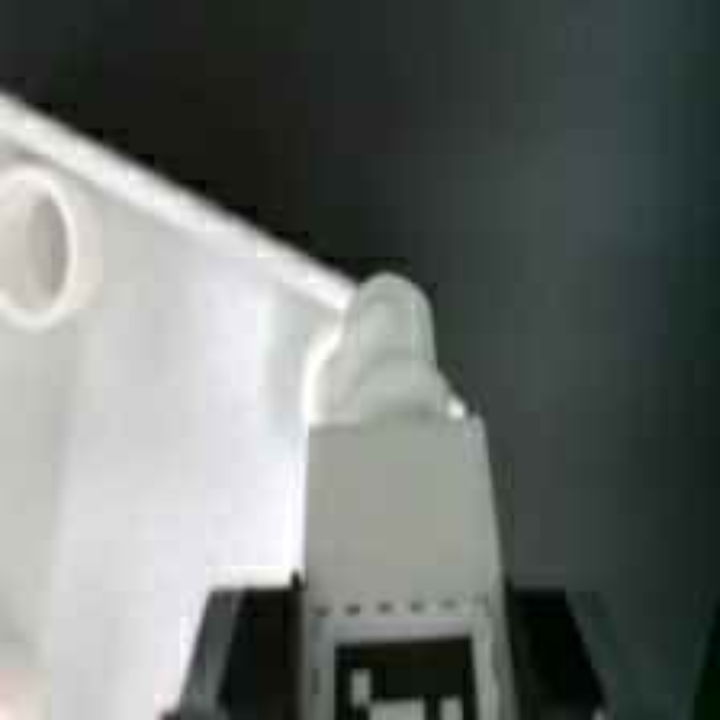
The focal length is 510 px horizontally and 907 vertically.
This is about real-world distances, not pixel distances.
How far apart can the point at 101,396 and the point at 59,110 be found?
0.07 m

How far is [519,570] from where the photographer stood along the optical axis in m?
0.24

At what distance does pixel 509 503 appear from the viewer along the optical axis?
0.23 metres

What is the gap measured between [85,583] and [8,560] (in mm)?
31

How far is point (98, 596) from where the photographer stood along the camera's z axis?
0.709ft

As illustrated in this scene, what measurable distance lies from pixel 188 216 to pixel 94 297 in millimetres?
50

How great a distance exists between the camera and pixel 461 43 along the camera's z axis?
21.3cm

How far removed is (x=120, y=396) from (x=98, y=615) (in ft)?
0.18

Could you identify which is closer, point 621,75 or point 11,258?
point 11,258

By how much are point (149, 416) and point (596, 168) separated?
0.659ft

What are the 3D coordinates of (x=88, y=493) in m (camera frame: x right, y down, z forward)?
(-0.115, 0.033, 0.212)

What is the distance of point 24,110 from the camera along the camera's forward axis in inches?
7.27

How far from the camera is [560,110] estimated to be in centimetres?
22.0

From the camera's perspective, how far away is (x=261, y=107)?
20.7cm

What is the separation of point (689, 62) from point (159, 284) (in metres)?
0.23

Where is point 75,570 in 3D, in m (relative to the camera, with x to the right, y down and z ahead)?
(-0.122, 0.051, 0.214)

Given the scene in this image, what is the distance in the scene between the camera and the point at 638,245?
0.752 feet

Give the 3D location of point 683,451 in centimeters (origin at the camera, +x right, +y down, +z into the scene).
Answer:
(15.1, 2.6, 24.1)

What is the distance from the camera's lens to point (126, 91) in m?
0.20

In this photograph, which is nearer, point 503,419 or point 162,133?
point 162,133
